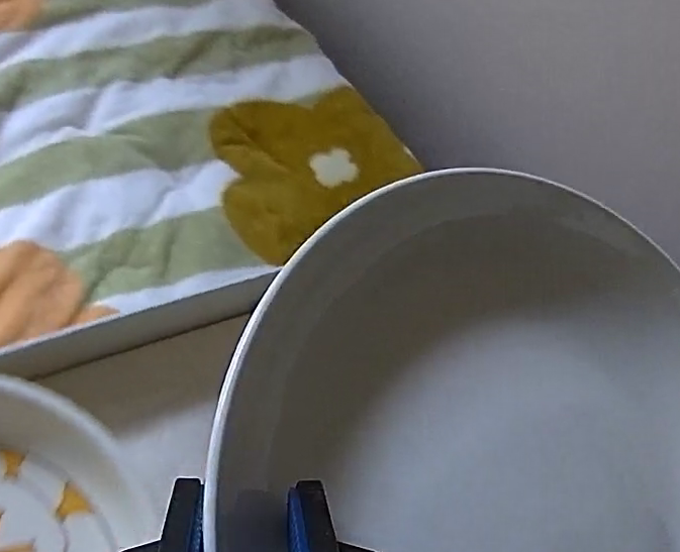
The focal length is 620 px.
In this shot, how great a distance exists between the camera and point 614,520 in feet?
0.510

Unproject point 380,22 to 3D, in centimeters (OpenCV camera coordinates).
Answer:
(6.5, -35.9, 83.1)

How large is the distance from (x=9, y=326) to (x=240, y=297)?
264 mm

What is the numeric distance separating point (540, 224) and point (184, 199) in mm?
459

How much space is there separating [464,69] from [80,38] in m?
0.465

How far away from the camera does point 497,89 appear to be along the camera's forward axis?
2.365 feet

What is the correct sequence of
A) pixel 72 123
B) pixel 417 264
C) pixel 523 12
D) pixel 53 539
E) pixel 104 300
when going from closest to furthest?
pixel 417 264 < pixel 53 539 < pixel 104 300 < pixel 72 123 < pixel 523 12

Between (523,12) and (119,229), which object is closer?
(119,229)

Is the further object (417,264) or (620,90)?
(620,90)

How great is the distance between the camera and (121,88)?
0.625 meters

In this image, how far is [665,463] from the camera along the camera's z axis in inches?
6.62

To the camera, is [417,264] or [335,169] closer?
[417,264]

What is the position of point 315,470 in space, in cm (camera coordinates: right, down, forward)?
(-0.4, 3.9, 12.2)

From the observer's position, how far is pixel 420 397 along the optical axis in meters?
0.141

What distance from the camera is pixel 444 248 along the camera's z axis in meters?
0.148

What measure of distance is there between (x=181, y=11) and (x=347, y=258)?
708mm

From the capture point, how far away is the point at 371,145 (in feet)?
2.199

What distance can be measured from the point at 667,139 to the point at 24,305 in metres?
0.624

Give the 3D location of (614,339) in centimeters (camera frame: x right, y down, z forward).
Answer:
(8.2, 1.7, 17.2)

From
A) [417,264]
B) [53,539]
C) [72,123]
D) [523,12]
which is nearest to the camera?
[417,264]

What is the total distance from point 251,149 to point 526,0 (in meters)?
0.361

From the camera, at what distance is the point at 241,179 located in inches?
23.88

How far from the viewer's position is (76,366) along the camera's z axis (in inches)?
9.96
